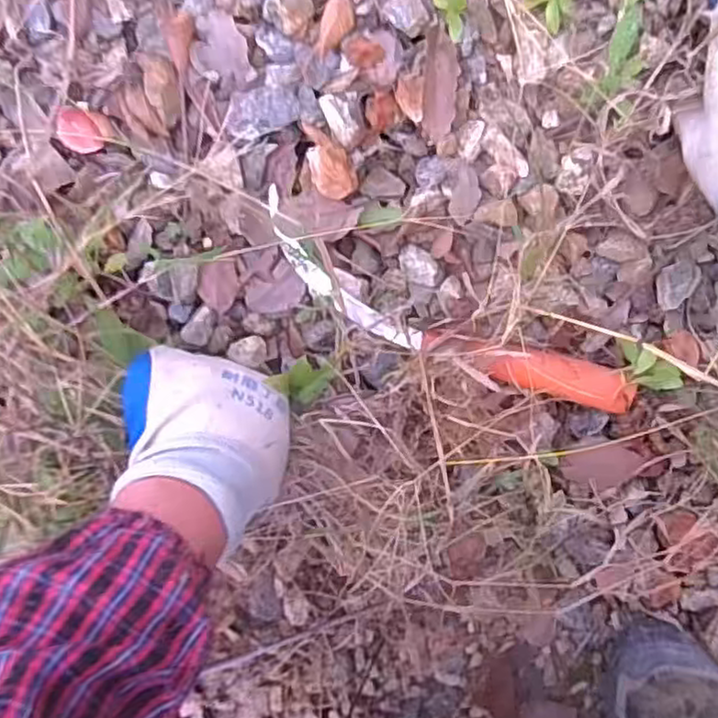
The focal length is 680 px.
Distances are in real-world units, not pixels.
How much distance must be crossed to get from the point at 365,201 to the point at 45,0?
0.236 meters

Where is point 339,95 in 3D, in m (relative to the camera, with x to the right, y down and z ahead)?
(-0.012, -0.170, 0.435)

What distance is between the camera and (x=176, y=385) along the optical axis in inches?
15.29

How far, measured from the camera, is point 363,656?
1.579 ft

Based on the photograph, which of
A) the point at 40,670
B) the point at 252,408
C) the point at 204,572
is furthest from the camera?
the point at 252,408

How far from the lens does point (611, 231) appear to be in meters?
0.422

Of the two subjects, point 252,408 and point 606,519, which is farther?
point 606,519

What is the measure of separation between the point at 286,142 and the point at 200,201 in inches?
2.74

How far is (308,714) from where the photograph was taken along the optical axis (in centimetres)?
48.7

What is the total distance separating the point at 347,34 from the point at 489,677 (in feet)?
1.431

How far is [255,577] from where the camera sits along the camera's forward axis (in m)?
0.467

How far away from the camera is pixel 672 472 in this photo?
1.445 ft

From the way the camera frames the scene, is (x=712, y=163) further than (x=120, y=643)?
Yes

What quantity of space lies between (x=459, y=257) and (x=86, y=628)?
11.28 inches

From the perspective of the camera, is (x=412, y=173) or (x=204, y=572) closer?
(x=204, y=572)

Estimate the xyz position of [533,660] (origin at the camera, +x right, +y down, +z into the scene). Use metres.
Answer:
(0.121, 0.205, 0.469)

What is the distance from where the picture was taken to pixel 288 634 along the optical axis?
1.563 feet

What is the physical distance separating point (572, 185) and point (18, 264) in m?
0.329

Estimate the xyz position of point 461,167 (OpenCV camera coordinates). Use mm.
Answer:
(65, -121, 422)

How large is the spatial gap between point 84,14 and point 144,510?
12.64 inches

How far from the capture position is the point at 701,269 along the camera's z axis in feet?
1.389

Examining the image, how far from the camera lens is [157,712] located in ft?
0.970

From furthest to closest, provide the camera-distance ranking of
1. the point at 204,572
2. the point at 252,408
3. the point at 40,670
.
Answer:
1. the point at 252,408
2. the point at 204,572
3. the point at 40,670
